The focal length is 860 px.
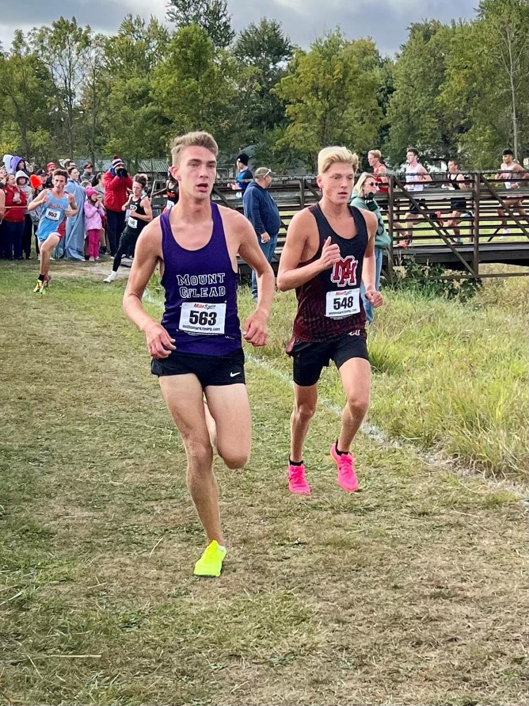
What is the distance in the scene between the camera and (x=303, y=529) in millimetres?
4941

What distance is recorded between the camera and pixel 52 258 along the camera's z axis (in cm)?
2003

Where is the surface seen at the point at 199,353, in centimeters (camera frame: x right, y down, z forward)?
(-33, 0, 433)

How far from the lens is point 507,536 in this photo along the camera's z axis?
15.7 feet

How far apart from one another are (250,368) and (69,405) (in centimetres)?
222

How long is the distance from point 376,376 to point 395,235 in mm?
10049

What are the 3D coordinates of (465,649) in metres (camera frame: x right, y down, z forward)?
(0.83, 1.22, 3.54)

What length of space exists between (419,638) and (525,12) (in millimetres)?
47216

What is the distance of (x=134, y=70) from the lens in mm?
57500

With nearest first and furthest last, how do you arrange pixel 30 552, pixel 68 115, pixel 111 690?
pixel 111 690 → pixel 30 552 → pixel 68 115

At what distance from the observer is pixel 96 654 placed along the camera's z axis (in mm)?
3572

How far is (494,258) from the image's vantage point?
1889 centimetres

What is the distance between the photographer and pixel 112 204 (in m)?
19.3

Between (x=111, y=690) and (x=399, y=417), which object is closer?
(x=111, y=690)

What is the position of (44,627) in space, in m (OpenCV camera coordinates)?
(-0.98, 1.22, 3.81)

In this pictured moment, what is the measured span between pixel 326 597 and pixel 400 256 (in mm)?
13941

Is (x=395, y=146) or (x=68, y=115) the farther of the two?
(x=395, y=146)

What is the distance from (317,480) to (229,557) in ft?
4.58

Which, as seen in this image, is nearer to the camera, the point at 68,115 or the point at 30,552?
the point at 30,552

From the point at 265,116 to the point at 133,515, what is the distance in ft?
236

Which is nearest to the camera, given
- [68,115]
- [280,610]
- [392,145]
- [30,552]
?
[280,610]

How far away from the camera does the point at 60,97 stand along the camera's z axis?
45.8 m

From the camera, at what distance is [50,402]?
791 centimetres
